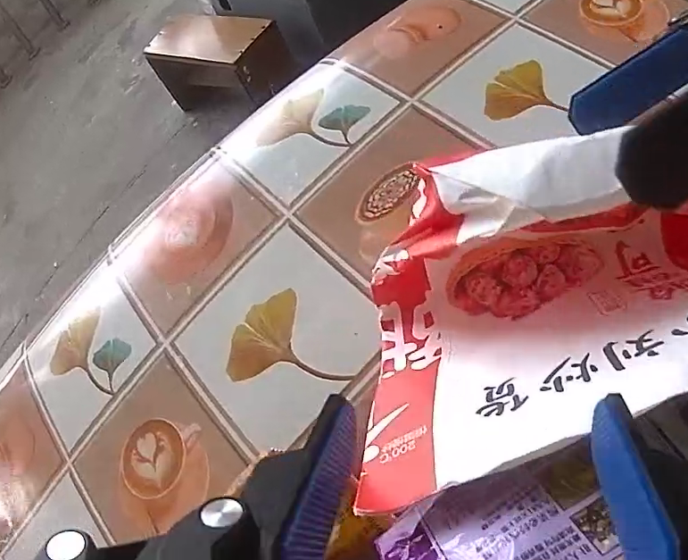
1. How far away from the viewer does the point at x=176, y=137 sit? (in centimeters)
111 cm
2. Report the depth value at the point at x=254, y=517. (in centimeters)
8 cm
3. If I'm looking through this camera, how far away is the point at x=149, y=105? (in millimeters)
1208 mm
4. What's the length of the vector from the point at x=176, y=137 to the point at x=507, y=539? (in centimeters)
113 cm
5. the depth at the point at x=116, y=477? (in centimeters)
26 cm
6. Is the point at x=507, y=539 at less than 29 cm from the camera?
yes
